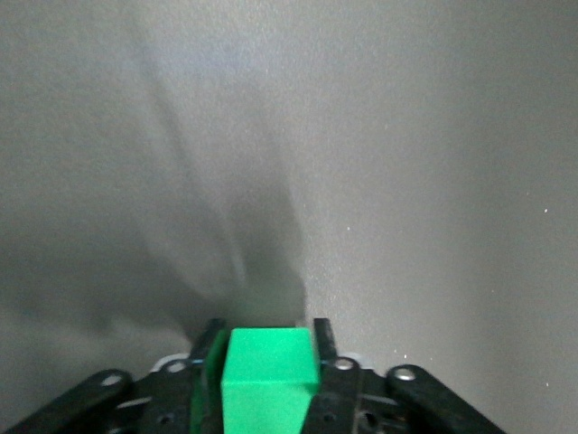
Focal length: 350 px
Input: Please report the distance between the lens and pixel (46, 245).
A. 20.2 centimeters
B. 9.6 centimeters
C. 6.6 centimeters
D. 13.9 centimeters
Output: D.
Input: Please report the distance between the lens and pixel (225, 202).
A. 1.6 centimeters
B. 3.4 centimeters
C. 7.2 centimeters
D. 15.2 centimeters
Output: D.
Input: Please report the distance between the lens and the green cube near (268, 381).
A. 17.9 centimeters
B. 12.5 centimeters
Output: B.
Input: Please report the distance between the lens and pixel (181, 278).
A. 8.0 centimeters
B. 15.5 centimeters
Output: B.
Input: Please report the distance between the lens and pixel (46, 240).
A. 27.5 centimeters
B. 7.0 centimeters
C. 13.9 centimeters
Output: C.
Input: Please report the distance between the lens and pixel (546, 218).
A. 19.6 centimeters
B. 28.2 centimeters
C. 13.6 centimeters
Output: A.
Input: what depth is pixel (410, 205) at
A. 8.7 centimeters
B. 4.3 centimeters
C. 17.4 centimeters
D. 34.8 centimeters
Output: C.
Input: the depth at pixel (202, 22)?
A. 41.1 centimeters
B. 7.8 centimeters
C. 23.7 centimeters
D. 13.6 centimeters
Output: D.
